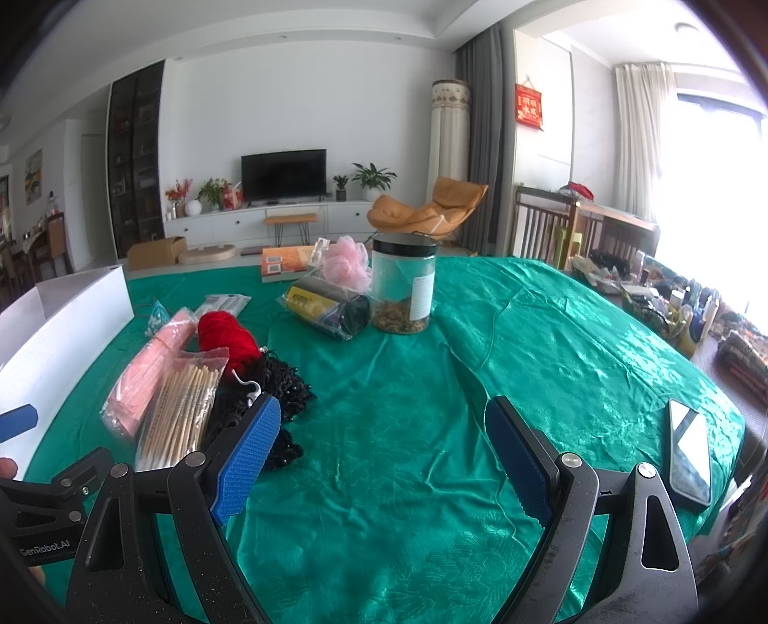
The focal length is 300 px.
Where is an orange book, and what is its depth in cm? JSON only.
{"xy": [281, 263], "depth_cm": 57.0}
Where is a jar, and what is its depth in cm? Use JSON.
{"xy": [403, 258], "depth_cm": 34.9}
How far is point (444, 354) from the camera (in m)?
0.348
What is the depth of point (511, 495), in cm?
17.8
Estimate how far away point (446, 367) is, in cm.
32.3
